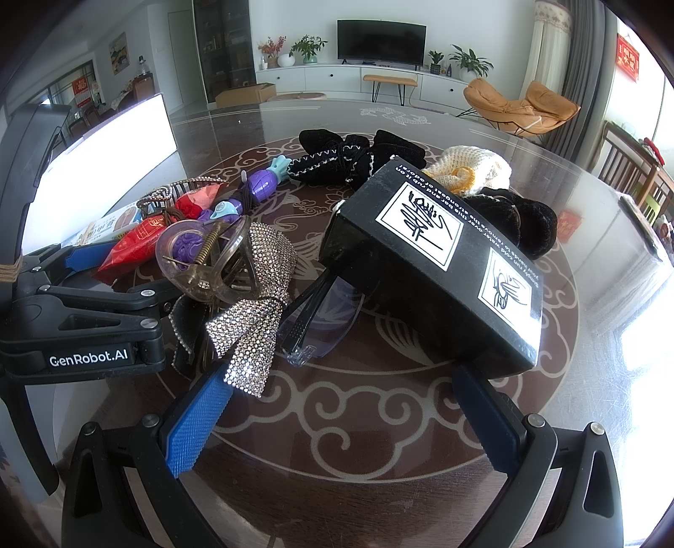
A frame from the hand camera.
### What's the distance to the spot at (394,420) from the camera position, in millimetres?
99 millimetres

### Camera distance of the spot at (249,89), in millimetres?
1905 millimetres

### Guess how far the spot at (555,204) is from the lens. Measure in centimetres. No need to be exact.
21 centimetres

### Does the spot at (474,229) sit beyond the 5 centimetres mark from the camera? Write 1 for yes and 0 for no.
1

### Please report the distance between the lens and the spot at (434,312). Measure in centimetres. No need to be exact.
9 centimetres

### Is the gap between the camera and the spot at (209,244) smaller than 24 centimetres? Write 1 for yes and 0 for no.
1

